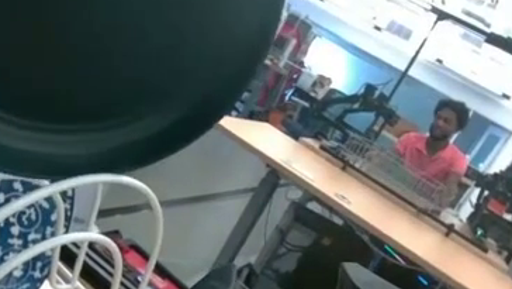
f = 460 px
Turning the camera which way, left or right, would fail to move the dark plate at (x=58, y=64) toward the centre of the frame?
right

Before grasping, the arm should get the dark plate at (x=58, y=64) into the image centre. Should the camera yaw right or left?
left

